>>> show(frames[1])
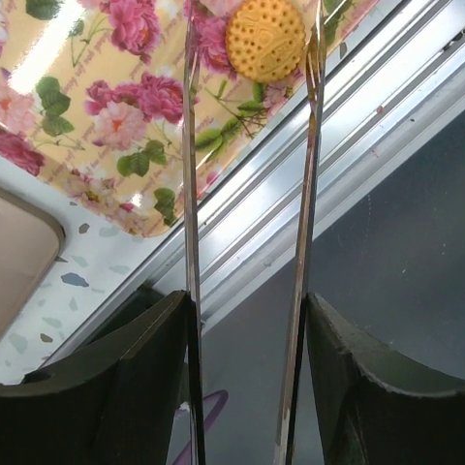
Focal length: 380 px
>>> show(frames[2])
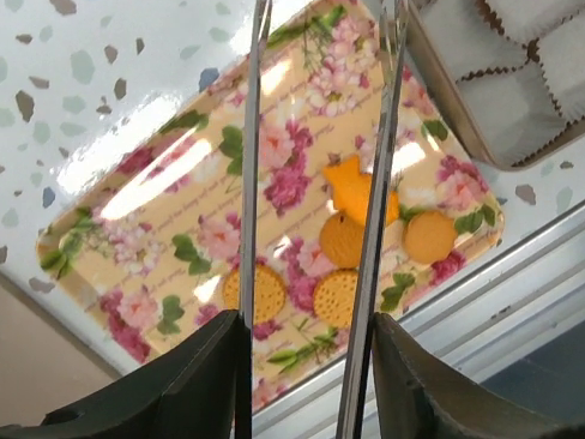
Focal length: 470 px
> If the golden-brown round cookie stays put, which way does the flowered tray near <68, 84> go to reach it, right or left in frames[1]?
right
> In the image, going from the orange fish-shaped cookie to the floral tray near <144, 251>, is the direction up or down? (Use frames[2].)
down
